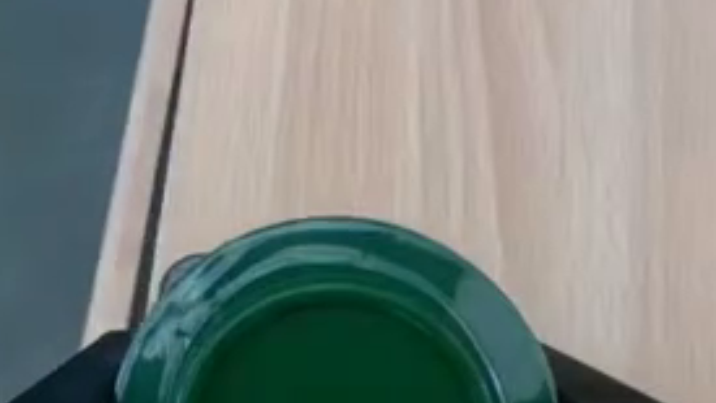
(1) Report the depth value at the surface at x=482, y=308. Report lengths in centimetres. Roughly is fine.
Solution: 9 centimetres
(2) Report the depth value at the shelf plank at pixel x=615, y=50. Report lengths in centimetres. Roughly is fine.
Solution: 23 centimetres
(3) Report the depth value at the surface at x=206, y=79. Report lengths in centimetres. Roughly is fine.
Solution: 23 centimetres
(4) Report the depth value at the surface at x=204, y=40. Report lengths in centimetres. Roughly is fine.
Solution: 23 centimetres
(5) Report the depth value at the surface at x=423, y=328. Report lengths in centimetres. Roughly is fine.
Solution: 8 centimetres
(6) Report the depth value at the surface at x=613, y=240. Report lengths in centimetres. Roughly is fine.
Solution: 21 centimetres
